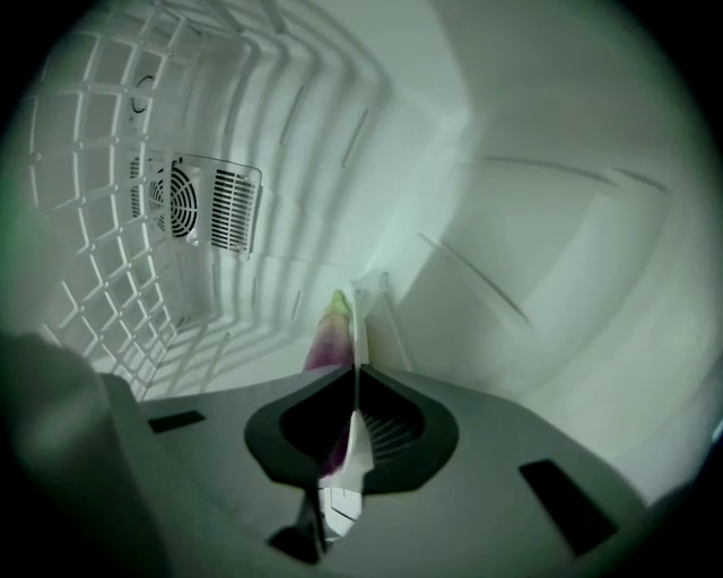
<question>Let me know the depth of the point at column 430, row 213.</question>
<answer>roughly 12.7 cm</answer>
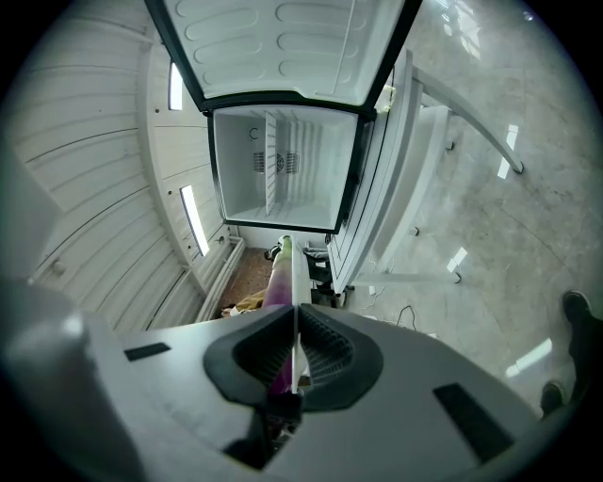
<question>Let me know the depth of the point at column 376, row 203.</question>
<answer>roughly 34.4 cm</answer>
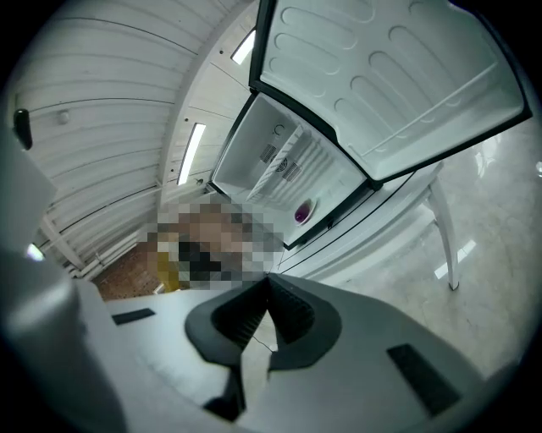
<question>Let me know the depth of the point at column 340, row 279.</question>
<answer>roughly 49.0 cm</answer>
